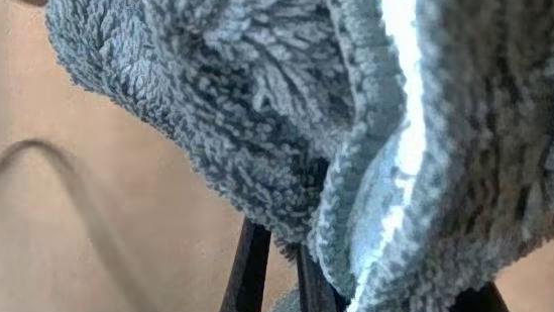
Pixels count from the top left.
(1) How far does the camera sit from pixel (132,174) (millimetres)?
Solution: 516
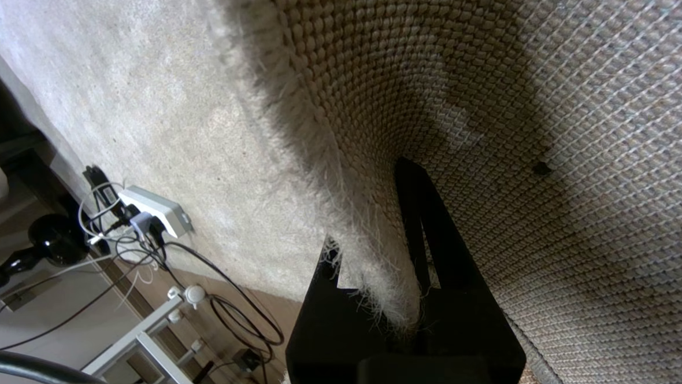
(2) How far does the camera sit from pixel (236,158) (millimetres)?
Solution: 410
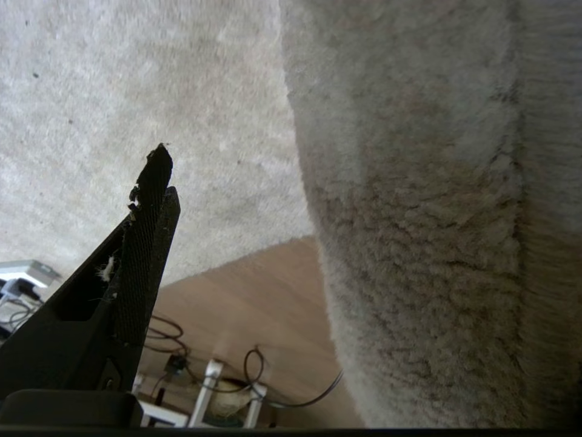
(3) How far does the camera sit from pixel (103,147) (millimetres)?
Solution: 401
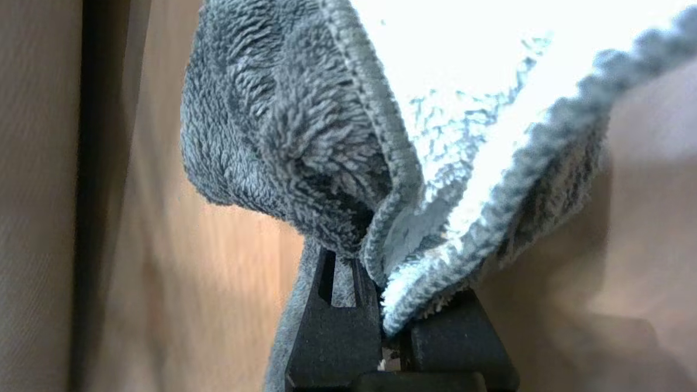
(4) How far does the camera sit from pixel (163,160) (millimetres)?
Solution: 294
